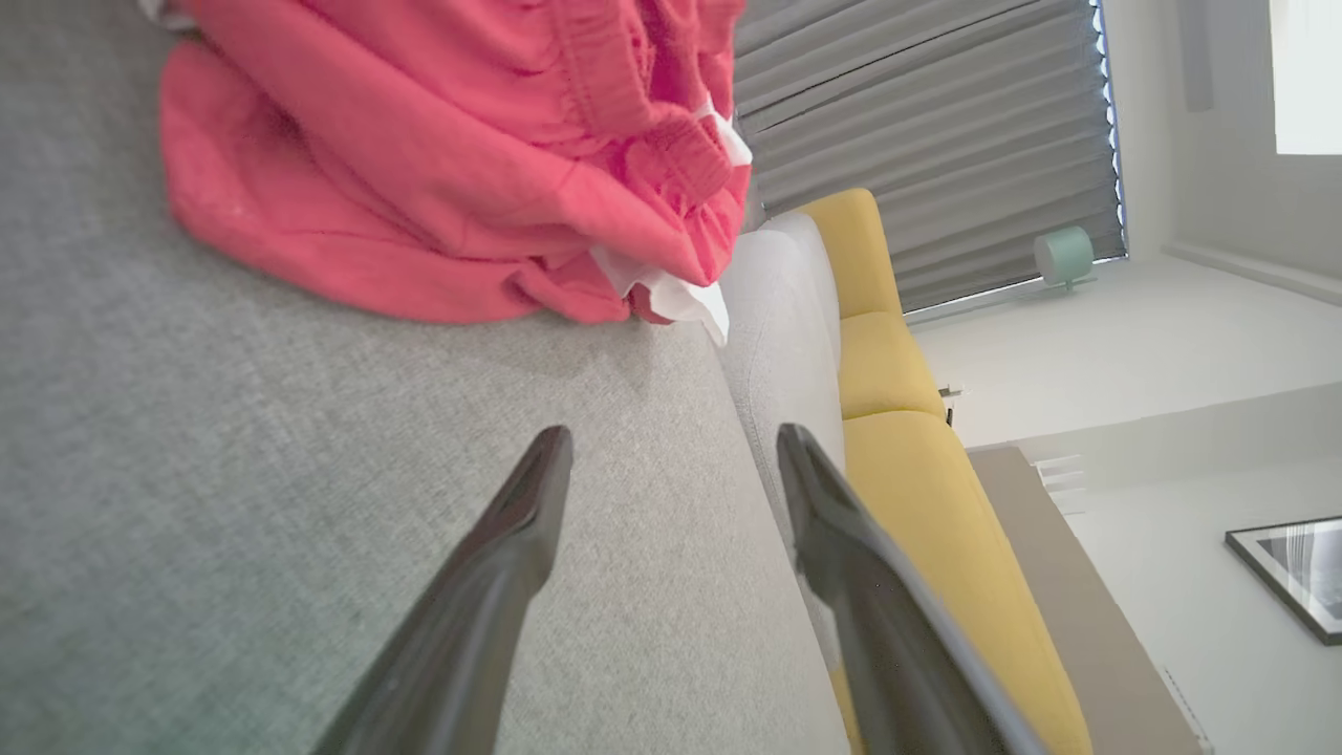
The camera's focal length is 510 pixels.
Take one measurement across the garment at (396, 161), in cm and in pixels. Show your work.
Real span: about 14.4 cm
Edge pixels: (165, 161), (732, 161)
Apparent span = 732 - 165 = 567 px
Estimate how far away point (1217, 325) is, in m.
2.025
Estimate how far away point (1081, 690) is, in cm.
101.7
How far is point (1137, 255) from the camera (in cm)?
305.1
